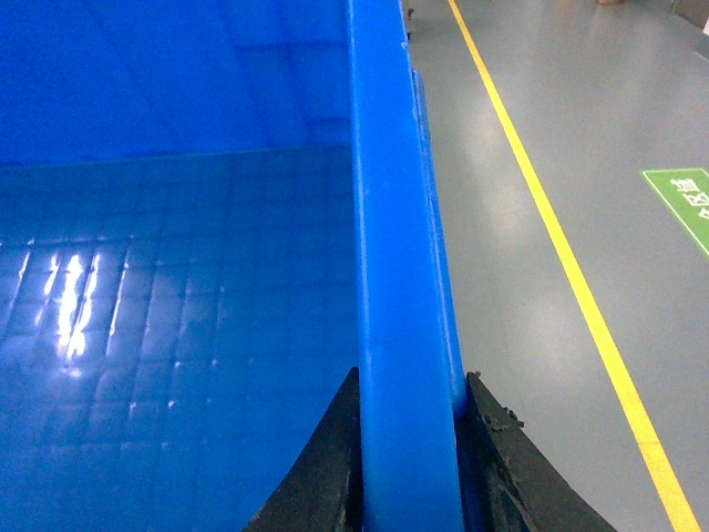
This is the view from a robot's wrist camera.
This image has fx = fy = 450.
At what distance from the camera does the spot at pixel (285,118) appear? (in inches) The camera is separated from the spot at pixel (285,118) by 10.8 in.
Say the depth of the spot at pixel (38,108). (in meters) Seen from the camera, the spot at pixel (38,108) lies at a depth of 0.264 m.
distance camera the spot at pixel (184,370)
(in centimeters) The estimated depth of the spot at pixel (184,370) from the camera is 24.2 cm.
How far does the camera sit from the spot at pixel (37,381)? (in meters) From where the picture was taken, the spot at pixel (37,381) is about 0.246 m away.
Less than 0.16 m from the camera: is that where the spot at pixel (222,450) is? no
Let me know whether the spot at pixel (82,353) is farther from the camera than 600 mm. no
